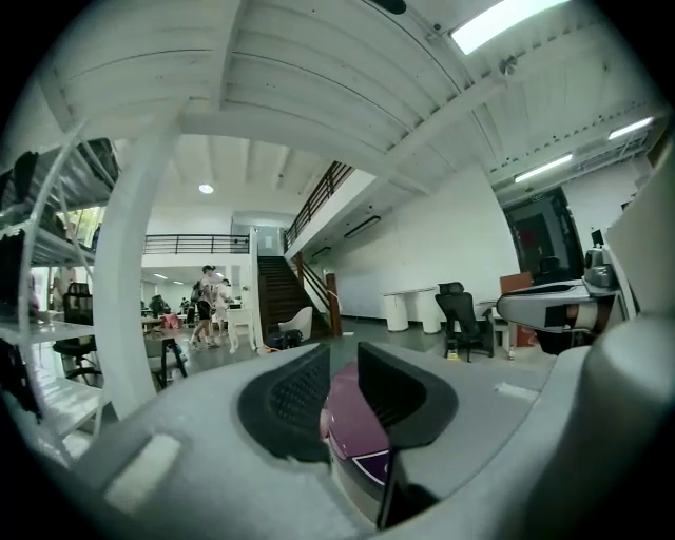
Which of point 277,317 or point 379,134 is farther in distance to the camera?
point 277,317

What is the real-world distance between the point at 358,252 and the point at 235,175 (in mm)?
5626

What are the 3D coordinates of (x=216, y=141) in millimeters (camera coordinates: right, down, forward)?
(-3866, -3877, 3465)

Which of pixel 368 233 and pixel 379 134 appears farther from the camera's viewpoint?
pixel 368 233

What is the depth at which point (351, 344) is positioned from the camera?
253.6 centimetres

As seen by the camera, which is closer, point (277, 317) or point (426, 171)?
point (426, 171)

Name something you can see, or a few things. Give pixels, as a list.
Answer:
- purple cooker (353, 427)

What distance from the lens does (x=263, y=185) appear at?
6133 mm

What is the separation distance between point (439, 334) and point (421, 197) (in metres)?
2.475

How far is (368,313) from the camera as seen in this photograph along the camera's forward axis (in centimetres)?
418.5

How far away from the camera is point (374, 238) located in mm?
3884

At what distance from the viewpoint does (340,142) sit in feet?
4.708

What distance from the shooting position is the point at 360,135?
1546mm

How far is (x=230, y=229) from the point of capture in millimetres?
5591

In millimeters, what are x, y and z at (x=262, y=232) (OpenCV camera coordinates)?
(-3373, -1417, 6406)

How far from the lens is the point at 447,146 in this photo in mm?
1662

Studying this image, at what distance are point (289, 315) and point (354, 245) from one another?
2.588m

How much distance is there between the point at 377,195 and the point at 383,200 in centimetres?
25.6
